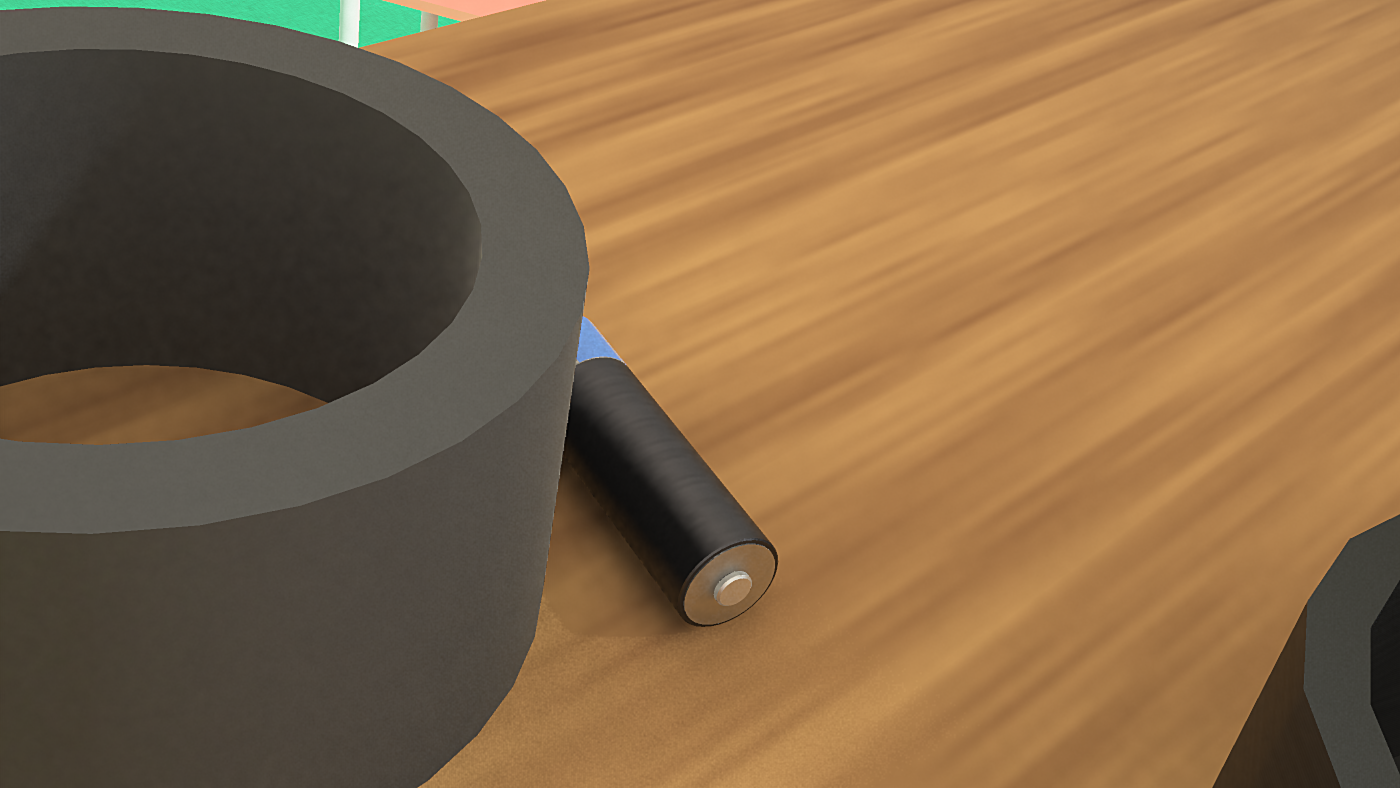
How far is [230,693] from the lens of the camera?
159 mm

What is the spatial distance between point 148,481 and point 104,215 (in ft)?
0.28

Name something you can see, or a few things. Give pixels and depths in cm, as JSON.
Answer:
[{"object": "battery", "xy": [662, 492], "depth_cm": 21.3}]

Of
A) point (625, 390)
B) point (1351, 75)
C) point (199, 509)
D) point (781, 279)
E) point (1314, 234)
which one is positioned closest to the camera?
point (199, 509)

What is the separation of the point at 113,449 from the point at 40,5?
7.474 ft

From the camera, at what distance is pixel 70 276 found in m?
0.23

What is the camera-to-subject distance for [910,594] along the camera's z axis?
22.5 cm

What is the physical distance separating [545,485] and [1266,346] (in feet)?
0.50

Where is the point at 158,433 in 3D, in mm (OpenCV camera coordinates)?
(-72, 5, 227)

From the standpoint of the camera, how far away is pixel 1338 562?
17.6cm

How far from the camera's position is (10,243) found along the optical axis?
0.22 m

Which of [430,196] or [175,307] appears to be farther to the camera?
[175,307]

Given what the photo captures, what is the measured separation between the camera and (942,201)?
1.022ft

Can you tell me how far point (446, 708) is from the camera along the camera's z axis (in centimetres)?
18.4

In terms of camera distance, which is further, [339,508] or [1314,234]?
[1314,234]

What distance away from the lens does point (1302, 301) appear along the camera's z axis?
303 mm

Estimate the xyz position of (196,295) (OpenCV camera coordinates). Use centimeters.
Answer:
(-6.8, -1.3, 23.2)

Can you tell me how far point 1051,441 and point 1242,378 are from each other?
0.04 metres
